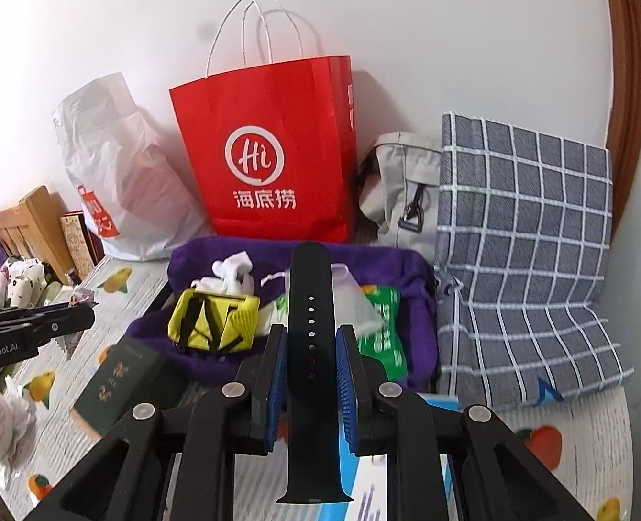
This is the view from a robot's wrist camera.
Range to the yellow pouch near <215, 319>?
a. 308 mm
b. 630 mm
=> a.
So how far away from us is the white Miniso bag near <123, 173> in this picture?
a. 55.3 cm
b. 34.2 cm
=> b.
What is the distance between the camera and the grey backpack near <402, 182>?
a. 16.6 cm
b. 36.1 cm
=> b.
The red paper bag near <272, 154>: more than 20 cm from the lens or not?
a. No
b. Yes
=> b.
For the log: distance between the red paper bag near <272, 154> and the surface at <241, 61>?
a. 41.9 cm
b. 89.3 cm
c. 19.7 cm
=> c.
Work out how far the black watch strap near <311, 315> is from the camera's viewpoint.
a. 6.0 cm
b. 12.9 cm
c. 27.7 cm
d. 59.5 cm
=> b.
